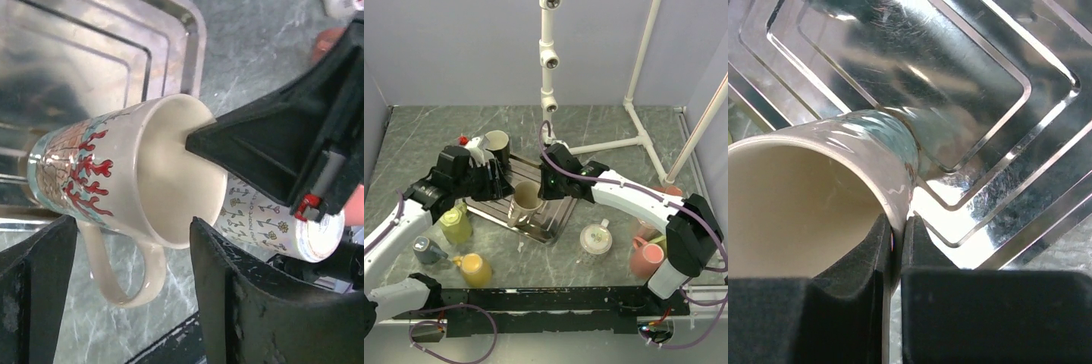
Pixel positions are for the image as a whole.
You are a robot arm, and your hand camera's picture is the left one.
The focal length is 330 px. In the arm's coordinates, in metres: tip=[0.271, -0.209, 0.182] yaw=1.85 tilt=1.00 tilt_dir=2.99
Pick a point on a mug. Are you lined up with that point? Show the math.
Mug: pixel (128, 171)
Spot straight below the gripper: (83, 211)
Error right in the picture ≈ 0.007 m
Error up in the picture ≈ 0.024 m
Picture right, in the arm's axes = (cos(yaw), sin(yaw)) = (cos(1.85), sin(1.85)) = (-0.276, 0.961)
Picture up, in the arm's axes = (-sin(yaw), cos(yaw)) = (-0.961, -0.276)
Move = error right * picture right + error up * picture up = 0.007 * (-0.276, 0.961) + 0.024 * (-0.961, -0.276) = (-0.025, 0.000) m
Target = tip + move = (0.271, -0.209) + (-0.025, 0.000) = (0.246, -0.209) m
Length of the move = sqrt((-0.025)^2 + 0.000^2) = 0.025 m
Lined up (within 0.02 m)? 0.025 >= 0.02, so no
